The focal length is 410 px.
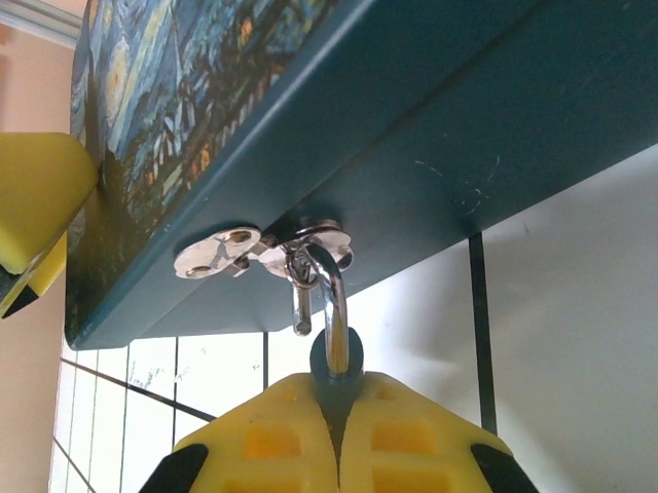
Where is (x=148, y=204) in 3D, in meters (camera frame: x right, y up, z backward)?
(-0.035, 0.009, -0.078)

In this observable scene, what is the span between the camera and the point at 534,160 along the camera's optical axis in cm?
7.5

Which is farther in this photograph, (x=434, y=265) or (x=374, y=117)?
(x=434, y=265)

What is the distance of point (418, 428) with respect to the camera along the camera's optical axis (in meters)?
0.07

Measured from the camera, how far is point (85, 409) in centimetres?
40.7

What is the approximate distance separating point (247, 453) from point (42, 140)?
92 mm

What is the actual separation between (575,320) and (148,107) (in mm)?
101

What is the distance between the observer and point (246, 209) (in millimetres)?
65

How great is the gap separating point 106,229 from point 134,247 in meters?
0.03

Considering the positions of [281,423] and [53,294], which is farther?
[53,294]

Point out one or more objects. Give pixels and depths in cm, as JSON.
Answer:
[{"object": "starry-night box", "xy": [411, 123], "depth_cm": 5.8}, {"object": "metal latch", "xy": [221, 254], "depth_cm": 7.4}, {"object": "silvery shackle", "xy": [331, 293], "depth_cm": 7.5}, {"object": "padlock", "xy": [338, 362], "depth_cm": 7.7}]

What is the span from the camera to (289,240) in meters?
0.08

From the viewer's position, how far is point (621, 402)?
79 millimetres

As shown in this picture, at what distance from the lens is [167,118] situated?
7.5 centimetres

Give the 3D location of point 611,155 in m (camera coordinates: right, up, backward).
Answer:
(0.055, 0.019, -0.078)

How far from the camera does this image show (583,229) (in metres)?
0.09

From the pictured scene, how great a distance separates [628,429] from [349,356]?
2.18 inches

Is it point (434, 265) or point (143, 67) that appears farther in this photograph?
point (434, 265)
